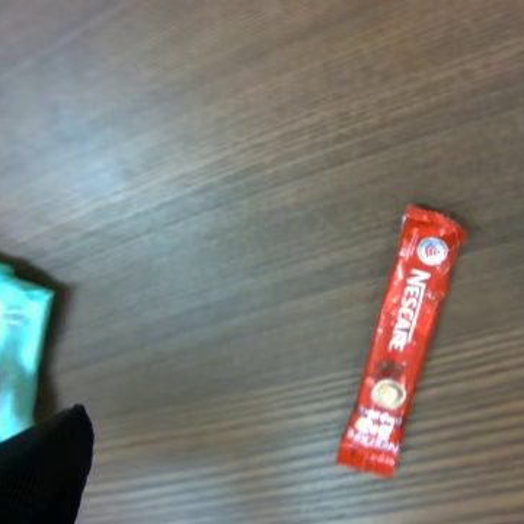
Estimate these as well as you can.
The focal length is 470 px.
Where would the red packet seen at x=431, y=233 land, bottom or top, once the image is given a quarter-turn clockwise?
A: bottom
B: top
A
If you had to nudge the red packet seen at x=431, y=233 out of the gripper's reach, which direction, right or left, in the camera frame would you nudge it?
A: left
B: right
B
